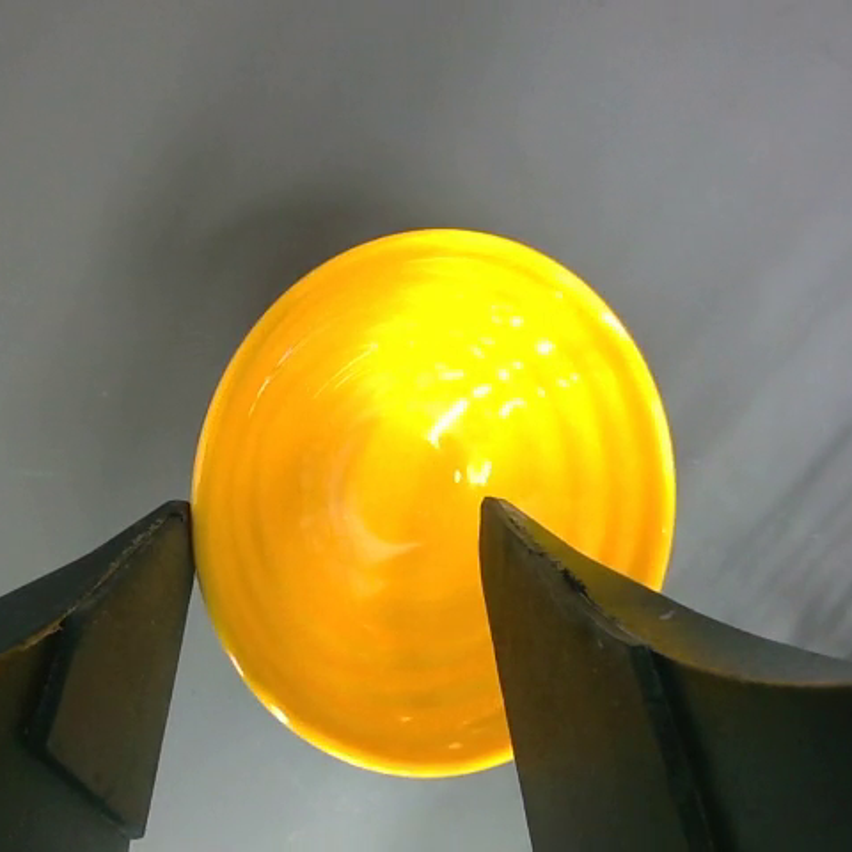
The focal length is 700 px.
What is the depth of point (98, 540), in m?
0.199
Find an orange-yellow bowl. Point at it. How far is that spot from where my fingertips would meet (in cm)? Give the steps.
Where the fingertips would meet: at (334, 516), depth ≈ 14.9 cm
Orange-yellow bowl: at (437, 371), depth ≈ 17.4 cm
Ahead = object depth − fingertip depth = 17.4 − 14.9 = 2.5 cm
Right of the fingertips ≈ 2.6 cm
Down from the fingertips ≈ -3.3 cm
Total distance = √(ahead² + right² + down²) = √(2.5² + 2.6² + (-3.3)²) = 4.9 cm
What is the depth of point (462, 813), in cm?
22.3
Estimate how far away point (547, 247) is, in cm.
21.3
